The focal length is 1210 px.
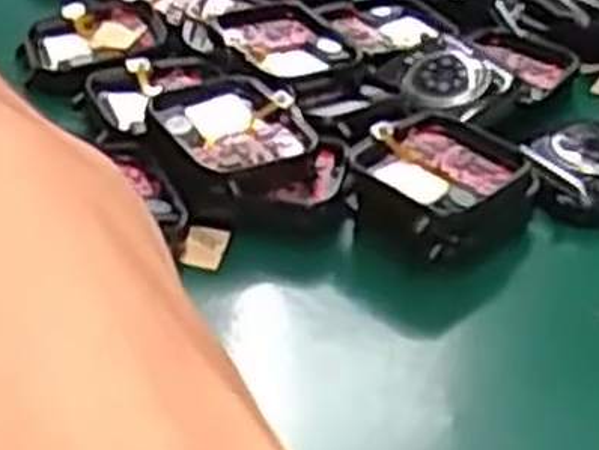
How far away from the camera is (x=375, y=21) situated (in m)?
0.408

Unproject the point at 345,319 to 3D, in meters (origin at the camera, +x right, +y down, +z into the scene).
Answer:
(0.011, 0.023, 0.300)

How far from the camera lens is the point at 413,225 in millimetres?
301

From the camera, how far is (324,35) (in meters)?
0.373

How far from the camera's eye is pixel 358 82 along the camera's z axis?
36.2 cm

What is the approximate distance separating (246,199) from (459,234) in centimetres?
5.4

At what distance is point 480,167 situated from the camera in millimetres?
321

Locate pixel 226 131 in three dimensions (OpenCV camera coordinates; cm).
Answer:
(-2.0, -2.5, 32.4)

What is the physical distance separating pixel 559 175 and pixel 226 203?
0.305 ft

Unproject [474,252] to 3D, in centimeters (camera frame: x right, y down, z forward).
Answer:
(4.4, 0.6, 30.6)

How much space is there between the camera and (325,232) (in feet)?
1.020

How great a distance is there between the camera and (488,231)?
30.5 cm

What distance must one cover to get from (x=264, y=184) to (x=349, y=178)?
22mm

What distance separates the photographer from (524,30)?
16.05 inches

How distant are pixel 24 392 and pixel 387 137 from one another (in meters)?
0.186

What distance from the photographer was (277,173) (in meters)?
0.311
